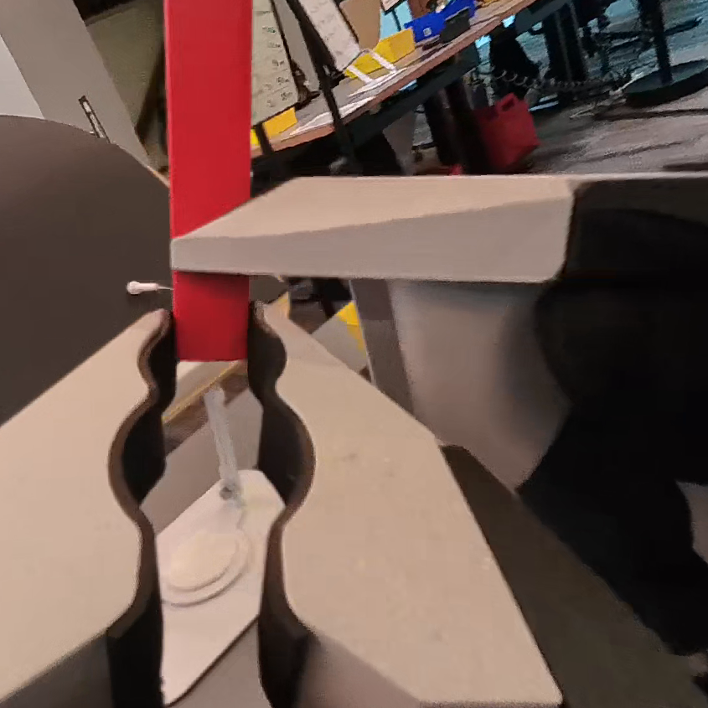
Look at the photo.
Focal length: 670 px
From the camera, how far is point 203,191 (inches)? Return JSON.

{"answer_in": 4.7}

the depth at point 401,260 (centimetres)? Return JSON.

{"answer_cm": 11.4}

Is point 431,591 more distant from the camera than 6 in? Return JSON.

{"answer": false}

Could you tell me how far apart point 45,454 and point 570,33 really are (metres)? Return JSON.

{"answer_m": 4.629}

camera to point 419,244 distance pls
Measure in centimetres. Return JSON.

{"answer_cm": 11.3}

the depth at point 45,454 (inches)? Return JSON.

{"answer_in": 3.3}

